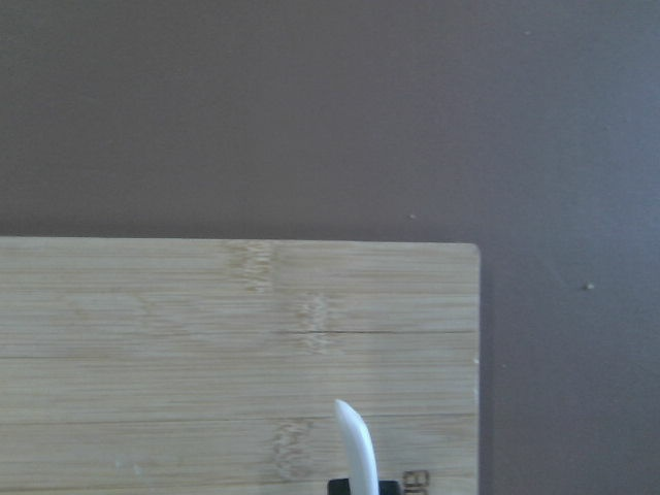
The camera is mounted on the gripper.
How far is the surface at 584,366 from me, looking through this camera?

20.2 cm

Work out how far the surface at 88,448 is from the camera's viewpoint.

16.6 cm

Given 10 cm, is the surface at 631,110 nearer the camera than that?

no

